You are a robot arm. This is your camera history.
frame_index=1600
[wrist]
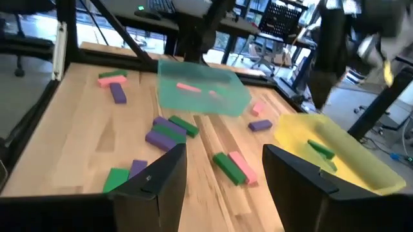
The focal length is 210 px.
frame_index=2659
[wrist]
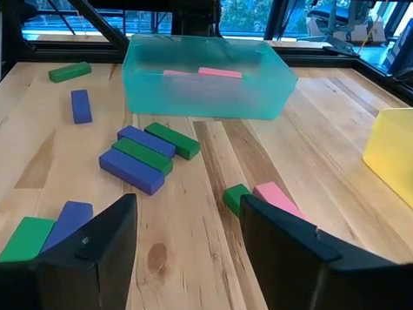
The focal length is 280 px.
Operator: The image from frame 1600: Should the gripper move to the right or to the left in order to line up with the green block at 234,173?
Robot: Right.
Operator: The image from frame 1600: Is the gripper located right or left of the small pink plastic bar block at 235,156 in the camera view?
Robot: Left.
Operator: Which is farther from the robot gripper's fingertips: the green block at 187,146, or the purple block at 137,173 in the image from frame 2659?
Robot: The green block.
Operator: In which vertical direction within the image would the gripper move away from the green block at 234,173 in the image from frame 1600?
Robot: Up.
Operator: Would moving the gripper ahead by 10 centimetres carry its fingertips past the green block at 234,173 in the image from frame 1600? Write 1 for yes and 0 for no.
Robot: 0
